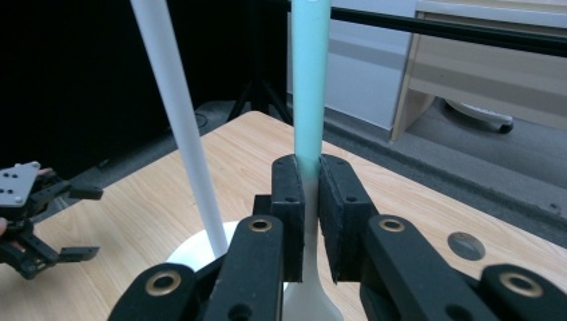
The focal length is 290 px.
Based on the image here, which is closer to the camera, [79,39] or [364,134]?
[79,39]

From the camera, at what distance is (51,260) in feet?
1.089

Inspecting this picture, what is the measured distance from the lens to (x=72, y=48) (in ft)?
3.948

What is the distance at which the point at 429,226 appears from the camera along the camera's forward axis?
45.4 centimetres

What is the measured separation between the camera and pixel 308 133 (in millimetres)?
93

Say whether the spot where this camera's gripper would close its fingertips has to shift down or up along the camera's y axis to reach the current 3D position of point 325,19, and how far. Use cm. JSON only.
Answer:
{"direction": "up", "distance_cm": 4.5}

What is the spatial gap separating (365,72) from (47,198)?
56.69 inches

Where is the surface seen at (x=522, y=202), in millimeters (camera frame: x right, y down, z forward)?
(1035, 184, 1247)

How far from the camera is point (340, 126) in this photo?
1.775 m

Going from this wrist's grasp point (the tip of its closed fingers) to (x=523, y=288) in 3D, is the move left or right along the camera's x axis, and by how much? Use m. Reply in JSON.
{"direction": "right", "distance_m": 0.036}

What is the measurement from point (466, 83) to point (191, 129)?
1374 millimetres

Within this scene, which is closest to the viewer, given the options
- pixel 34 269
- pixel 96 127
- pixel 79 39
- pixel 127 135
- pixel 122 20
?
pixel 34 269

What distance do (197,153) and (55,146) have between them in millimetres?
1439

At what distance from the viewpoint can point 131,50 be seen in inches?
54.73

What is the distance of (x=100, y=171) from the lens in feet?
4.965

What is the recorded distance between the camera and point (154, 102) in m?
1.598

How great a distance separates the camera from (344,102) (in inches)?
66.65

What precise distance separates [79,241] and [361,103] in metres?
1.457

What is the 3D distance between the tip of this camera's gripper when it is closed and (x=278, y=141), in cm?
54.1

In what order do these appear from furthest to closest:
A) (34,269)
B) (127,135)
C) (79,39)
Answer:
(127,135)
(79,39)
(34,269)

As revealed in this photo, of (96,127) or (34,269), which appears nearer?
(34,269)

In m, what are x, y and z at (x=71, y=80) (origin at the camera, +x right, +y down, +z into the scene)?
(-0.915, -0.343, 1.248)

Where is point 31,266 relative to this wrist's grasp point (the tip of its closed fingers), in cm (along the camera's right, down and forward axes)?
(-28.6, 11.1, 20.6)

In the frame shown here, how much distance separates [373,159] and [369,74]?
1.453 feet

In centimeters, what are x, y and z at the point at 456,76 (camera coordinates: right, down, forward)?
(75.8, -36.3, 125.9)

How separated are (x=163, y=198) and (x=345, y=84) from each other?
4.366 feet
